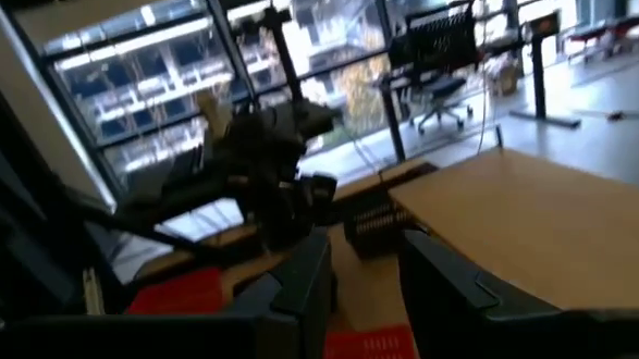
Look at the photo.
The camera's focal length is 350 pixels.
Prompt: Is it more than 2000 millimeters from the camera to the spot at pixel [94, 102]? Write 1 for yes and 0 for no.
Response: 1

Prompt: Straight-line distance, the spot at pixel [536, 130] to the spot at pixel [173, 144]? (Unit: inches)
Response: It comes to 128.1 inches.

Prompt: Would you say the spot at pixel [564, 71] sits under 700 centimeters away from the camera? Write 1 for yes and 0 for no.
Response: 1

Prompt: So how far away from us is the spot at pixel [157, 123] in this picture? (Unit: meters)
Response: The camera is 3.431 meters from the spot at pixel [157, 123].

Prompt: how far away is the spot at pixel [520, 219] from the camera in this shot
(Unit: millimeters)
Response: I'd say 362 millimeters.

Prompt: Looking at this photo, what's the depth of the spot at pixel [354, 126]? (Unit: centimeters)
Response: I'd estimate 368.3 centimeters.

